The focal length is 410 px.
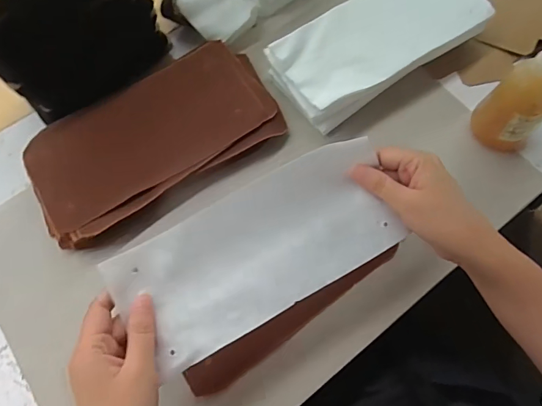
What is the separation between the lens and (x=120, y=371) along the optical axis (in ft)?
1.022

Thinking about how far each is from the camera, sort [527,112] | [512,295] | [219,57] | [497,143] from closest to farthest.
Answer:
[512,295] → [527,112] → [497,143] → [219,57]

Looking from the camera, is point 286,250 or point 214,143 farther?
point 214,143

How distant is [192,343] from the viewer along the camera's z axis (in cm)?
33.1

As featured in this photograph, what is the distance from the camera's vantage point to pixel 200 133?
472mm

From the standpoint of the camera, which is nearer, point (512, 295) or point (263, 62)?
point (512, 295)

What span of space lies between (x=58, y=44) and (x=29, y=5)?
47mm

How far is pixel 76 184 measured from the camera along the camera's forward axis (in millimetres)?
453

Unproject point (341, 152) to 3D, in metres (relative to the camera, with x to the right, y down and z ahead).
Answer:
(0.063, -0.045, 0.363)

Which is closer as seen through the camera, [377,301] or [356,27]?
[377,301]

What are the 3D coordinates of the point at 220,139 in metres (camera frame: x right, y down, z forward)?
(-0.057, -0.072, 0.465)

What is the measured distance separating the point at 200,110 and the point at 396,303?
0.304 metres

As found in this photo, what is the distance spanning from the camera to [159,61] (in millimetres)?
534

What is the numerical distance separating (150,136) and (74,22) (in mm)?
144

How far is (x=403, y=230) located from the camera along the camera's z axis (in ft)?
1.151

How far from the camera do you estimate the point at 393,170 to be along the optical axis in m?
0.363

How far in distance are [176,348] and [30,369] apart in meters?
0.189

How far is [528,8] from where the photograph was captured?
51.8cm

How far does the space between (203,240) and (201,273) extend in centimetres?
2.9

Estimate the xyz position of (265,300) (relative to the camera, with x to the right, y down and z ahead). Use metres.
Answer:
(-0.004, 0.080, 0.346)

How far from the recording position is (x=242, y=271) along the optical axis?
35.6cm

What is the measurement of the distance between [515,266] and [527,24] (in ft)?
1.200

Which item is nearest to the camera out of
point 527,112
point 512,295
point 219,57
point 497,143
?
point 512,295
